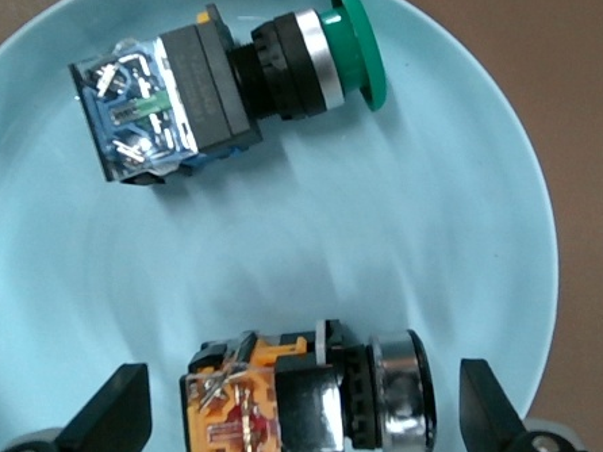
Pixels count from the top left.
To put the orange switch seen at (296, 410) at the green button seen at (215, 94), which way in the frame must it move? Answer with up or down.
up

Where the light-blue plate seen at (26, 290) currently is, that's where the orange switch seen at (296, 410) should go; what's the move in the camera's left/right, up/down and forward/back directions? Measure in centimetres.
8.4 left; 2.8 up; 1.9 forward

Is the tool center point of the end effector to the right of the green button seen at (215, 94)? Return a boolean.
True

